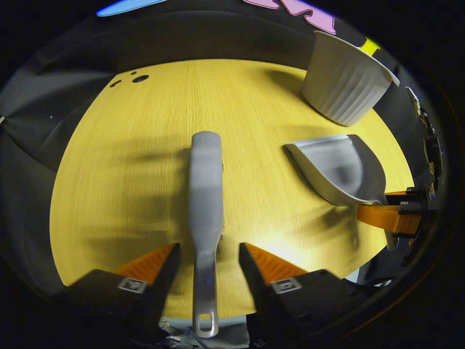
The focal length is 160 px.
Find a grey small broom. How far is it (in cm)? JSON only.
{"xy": [206, 193], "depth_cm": 14.5}
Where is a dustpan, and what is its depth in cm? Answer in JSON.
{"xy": [337, 168], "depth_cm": 21.4}
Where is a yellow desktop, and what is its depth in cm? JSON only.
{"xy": [118, 193], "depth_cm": 20.3}
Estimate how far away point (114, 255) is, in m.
0.163
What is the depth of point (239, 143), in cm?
23.7
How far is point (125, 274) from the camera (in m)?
0.073
